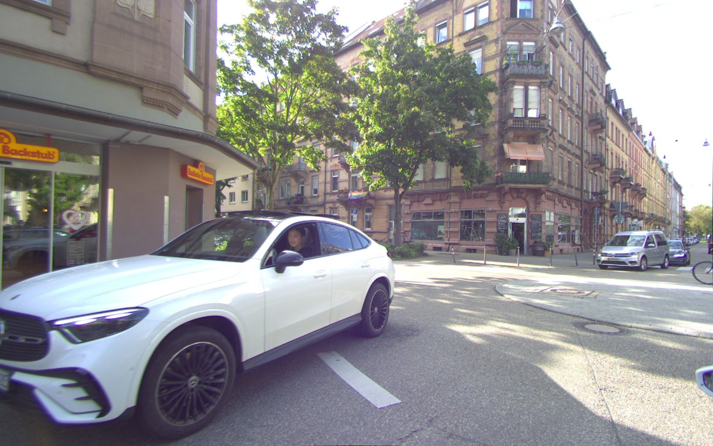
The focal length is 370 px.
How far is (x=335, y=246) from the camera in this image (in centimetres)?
433

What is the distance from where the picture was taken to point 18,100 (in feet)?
17.4

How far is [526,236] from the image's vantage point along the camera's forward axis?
24.9 metres

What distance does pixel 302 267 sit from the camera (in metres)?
3.75

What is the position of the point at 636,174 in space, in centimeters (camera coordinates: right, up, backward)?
(4467, 789, -5888)

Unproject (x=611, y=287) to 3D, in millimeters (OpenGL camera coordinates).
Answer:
(6101, -1422, -8830)

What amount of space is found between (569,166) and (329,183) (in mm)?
21557

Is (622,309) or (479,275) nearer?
(622,309)

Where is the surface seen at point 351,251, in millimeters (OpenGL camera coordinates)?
(-96, -322, -4707)

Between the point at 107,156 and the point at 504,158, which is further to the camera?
the point at 504,158

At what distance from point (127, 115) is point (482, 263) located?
1561 centimetres

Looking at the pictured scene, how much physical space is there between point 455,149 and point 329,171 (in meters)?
17.5

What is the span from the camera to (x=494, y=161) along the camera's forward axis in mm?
24853

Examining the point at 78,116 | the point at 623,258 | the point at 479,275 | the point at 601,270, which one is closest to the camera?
the point at 78,116

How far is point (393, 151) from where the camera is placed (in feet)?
73.0

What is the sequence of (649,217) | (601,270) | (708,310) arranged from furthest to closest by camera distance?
(649,217) → (601,270) → (708,310)

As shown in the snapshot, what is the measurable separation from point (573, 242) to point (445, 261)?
1890 cm

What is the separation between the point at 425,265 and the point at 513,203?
41.7ft

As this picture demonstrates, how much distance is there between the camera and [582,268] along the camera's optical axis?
50.4 feet

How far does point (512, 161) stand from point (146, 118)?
953 inches

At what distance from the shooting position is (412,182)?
25339 millimetres

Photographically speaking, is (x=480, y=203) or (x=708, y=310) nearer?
(x=708, y=310)

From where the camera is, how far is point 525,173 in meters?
24.0
